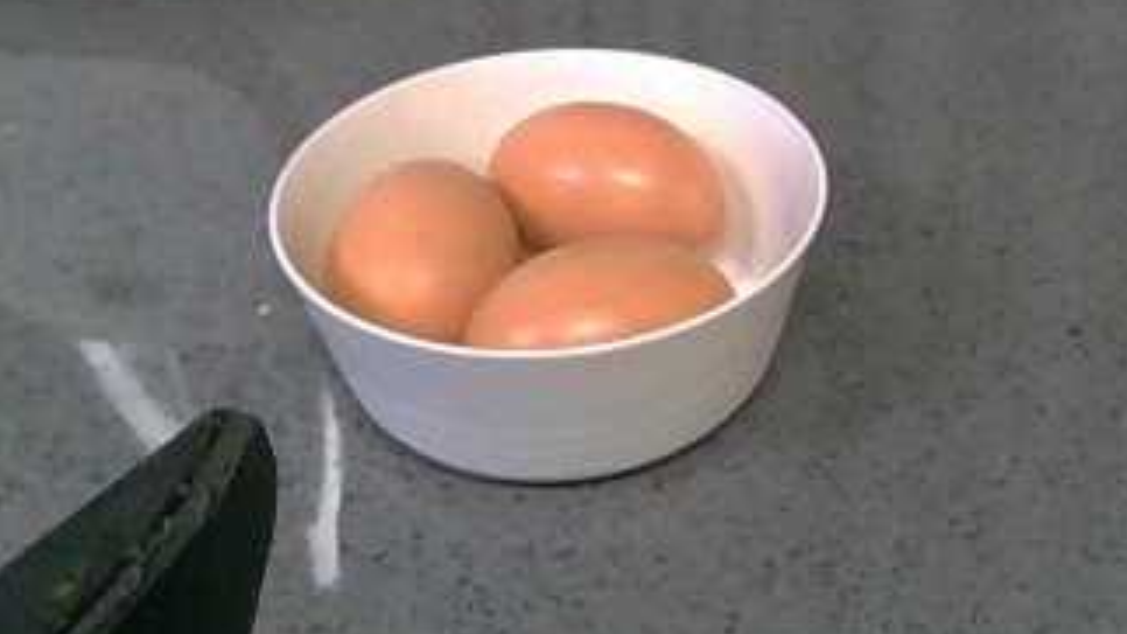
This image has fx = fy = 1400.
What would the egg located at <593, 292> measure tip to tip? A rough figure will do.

2 inches.

